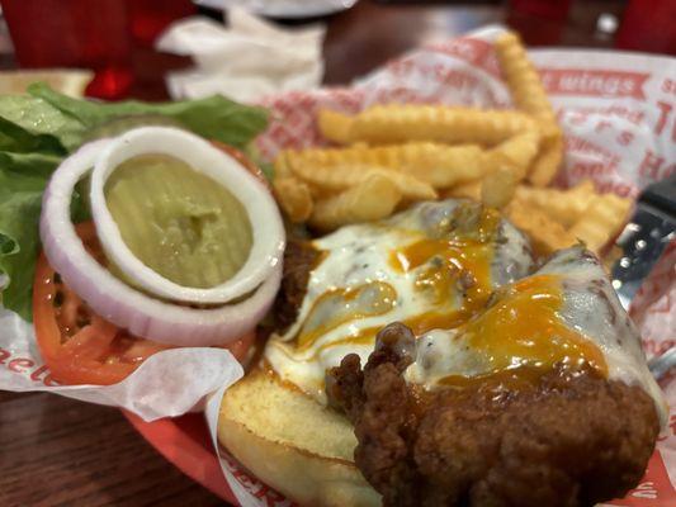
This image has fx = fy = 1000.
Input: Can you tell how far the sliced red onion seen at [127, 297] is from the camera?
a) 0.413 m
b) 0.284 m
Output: b) 0.284 m
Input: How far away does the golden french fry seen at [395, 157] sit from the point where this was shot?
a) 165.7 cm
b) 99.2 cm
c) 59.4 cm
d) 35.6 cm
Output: d) 35.6 cm
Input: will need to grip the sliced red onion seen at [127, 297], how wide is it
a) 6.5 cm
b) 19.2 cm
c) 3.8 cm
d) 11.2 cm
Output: a) 6.5 cm
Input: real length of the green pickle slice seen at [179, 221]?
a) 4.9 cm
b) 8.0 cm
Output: a) 4.9 cm
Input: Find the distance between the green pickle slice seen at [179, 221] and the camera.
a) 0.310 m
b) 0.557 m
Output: a) 0.310 m
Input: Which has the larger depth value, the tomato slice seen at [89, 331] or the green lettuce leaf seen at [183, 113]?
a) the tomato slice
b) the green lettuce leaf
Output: b) the green lettuce leaf
